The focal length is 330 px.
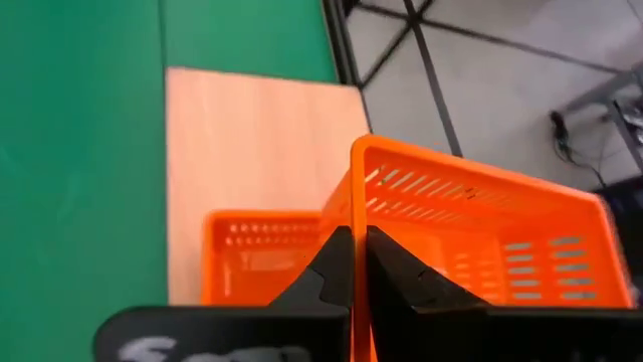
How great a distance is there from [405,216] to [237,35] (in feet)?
1.029

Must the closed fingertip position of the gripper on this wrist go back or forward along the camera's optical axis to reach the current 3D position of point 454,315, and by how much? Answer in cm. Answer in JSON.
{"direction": "back", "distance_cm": 6.6}

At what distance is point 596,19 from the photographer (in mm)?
3143

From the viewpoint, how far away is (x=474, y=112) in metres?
1.942

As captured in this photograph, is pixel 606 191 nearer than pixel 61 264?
No

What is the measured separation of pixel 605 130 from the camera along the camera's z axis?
2409 mm

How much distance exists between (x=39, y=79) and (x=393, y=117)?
1541mm

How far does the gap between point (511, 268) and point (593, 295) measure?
40 millimetres

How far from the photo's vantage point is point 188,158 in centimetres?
25.4

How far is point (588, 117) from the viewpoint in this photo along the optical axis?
2.390 m

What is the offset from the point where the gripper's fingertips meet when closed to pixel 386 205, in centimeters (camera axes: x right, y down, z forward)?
(2.2, -0.7, 5.7)

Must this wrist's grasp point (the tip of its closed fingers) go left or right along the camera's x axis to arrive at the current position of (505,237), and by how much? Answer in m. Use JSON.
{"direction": "right", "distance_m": 0.104}

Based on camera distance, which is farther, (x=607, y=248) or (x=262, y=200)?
(x=262, y=200)

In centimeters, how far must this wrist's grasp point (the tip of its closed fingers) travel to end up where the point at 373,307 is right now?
2.8

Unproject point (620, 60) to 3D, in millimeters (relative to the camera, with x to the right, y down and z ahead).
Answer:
(2770, -1135, 3010)

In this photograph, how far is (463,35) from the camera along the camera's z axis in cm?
220.9

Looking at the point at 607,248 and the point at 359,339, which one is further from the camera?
the point at 607,248

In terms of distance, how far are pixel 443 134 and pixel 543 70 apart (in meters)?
1.347

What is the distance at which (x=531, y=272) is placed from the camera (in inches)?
7.55

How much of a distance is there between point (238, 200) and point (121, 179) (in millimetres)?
109

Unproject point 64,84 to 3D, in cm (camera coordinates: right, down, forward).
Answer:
(-22.9, -8.7, 28.7)

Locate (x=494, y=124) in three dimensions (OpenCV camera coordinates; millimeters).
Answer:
(1049, -357, 1977)

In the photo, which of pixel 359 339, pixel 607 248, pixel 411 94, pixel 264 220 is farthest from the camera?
pixel 411 94

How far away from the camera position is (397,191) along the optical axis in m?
0.154

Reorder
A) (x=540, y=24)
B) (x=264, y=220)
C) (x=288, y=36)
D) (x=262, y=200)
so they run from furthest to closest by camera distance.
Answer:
(x=540, y=24), (x=288, y=36), (x=262, y=200), (x=264, y=220)

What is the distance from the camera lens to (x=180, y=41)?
13.71 inches
